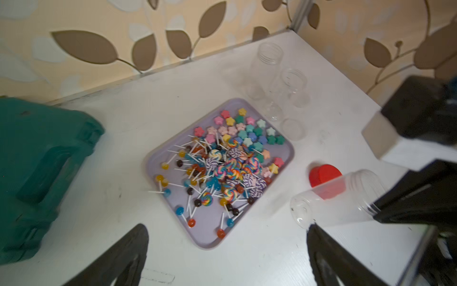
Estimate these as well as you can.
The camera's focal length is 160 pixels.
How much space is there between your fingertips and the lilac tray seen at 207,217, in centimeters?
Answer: approx. 24.1 centimeters
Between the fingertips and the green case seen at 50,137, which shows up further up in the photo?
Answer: the green case seen at 50,137
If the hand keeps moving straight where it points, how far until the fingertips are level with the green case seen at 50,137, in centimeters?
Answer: approx. 19.9 centimeters
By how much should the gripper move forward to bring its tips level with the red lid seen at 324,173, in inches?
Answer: approx. 9.3 inches
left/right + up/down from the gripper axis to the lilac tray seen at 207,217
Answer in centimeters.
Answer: left: 4.2 centimeters and down: 17.8 centimeters
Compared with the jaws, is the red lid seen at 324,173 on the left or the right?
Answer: right
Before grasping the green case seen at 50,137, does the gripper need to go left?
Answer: yep
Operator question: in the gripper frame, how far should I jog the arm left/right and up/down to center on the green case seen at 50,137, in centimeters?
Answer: left: 32.3 centimeters and down: 3.5 centimeters
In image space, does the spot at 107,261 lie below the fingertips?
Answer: yep
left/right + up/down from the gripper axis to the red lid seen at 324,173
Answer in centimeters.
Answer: right: 22.2 centimeters and down: 13.8 centimeters
